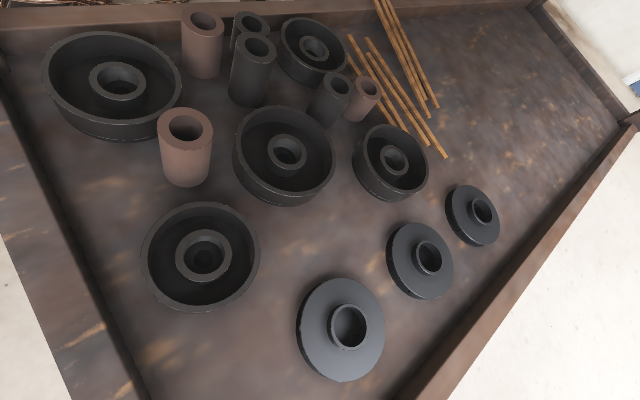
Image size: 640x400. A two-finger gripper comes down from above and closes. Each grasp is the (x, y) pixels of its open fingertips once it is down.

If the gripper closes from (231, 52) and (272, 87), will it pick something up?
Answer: Yes

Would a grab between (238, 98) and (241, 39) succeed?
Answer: Yes

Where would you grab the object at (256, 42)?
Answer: [[222, 59], [278, 80]]

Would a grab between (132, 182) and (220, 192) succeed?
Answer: No

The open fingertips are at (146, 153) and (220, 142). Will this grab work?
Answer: Yes

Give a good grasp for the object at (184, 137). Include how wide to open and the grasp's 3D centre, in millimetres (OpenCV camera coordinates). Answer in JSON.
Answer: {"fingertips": [[145, 146], [224, 151]], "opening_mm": 62, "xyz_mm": [-115, -44, 247]}

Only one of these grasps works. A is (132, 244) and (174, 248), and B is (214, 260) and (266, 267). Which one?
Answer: A

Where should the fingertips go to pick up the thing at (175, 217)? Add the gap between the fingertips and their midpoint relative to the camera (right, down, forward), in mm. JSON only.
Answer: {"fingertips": [[215, 246], [257, 317]], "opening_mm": 73, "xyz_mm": [-74, 72, 252]}

